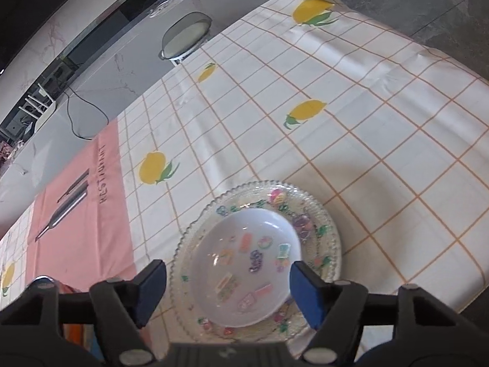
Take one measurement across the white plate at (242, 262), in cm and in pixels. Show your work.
Real size ≈ 9.6 cm
Edges: (225, 326), (262, 209)
Apparent size = √((262 - 225)² + (326 - 209)²) = 123 px
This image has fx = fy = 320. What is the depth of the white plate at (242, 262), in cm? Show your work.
Depth = focal length · real size / apparent size = 320 · 9.6 / 123 = 25.0 cm
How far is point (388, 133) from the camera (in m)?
0.247
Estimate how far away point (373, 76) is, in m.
0.286
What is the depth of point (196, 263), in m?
0.264
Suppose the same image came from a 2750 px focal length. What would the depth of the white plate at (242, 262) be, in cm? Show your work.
Depth = focal length · real size / apparent size = 2750 · 9.6 / 123 = 214.6 cm
